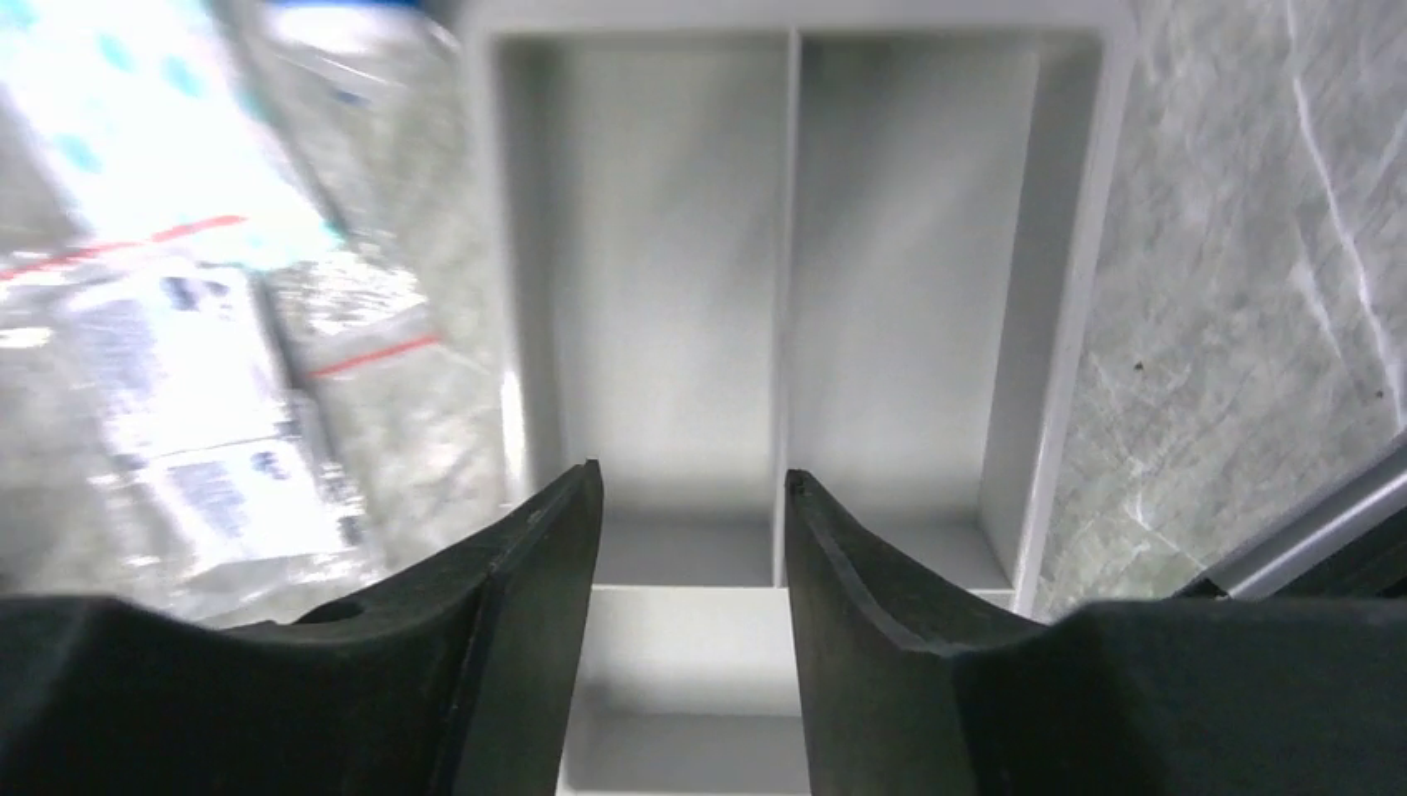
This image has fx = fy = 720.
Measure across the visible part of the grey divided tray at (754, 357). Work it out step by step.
Physical span: about 14.2 cm
Opposite edges: (503, 397), (1069, 397)
Span in pixels = 1069 - 503 = 566 px
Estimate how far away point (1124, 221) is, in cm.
19.7
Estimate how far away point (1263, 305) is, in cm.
20.4
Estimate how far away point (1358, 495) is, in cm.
22.4
